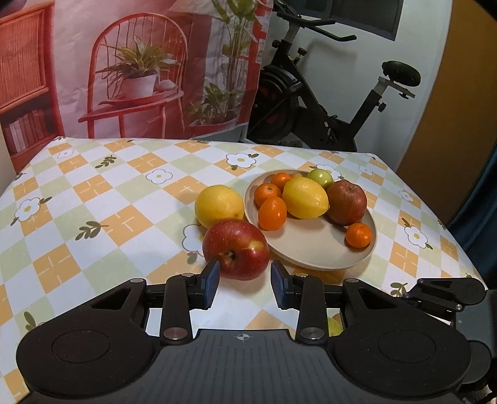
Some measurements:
| the green apple at (320,176)–the exercise bike at (276,115) distance (mm) | 1109 |
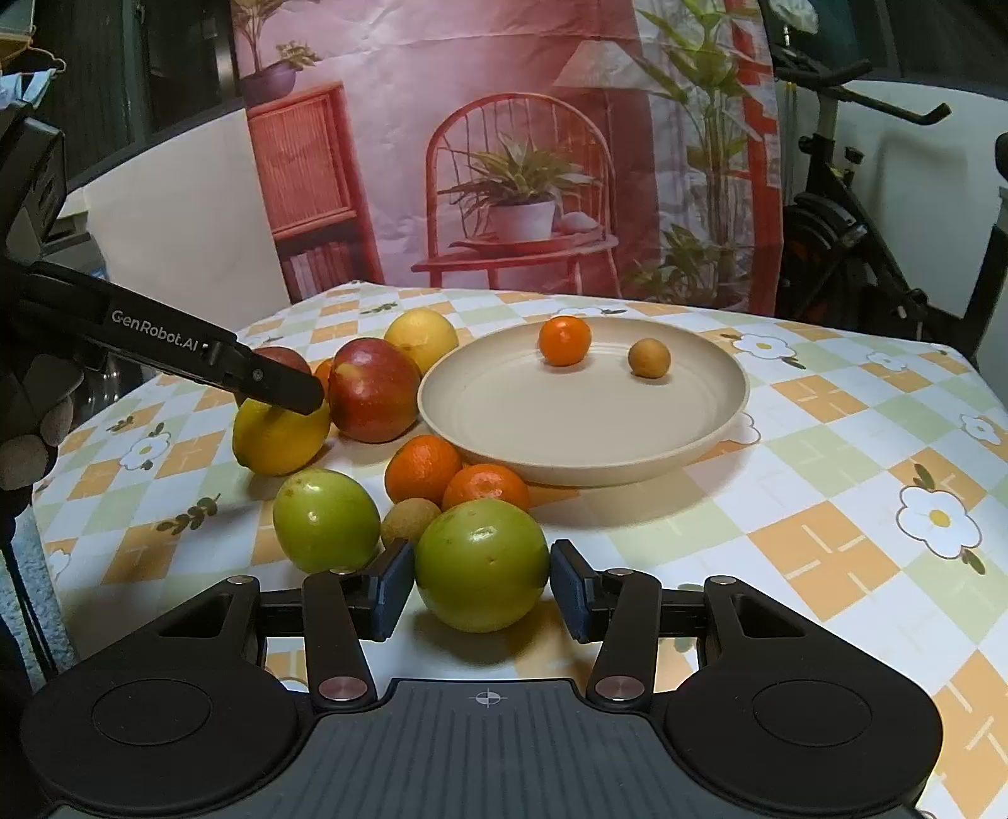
| the lemon at (421,331)–the plate at (589,422) distance (mm) | 131 |
